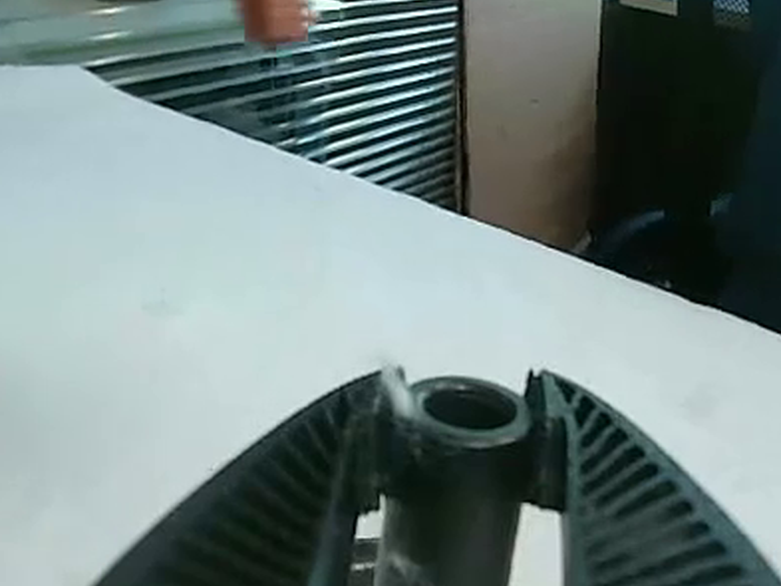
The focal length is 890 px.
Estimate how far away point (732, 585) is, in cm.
8.8
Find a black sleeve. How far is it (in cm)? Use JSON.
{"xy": [452, 535], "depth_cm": 12.1}
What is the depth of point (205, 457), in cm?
33.3
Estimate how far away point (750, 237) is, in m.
0.694
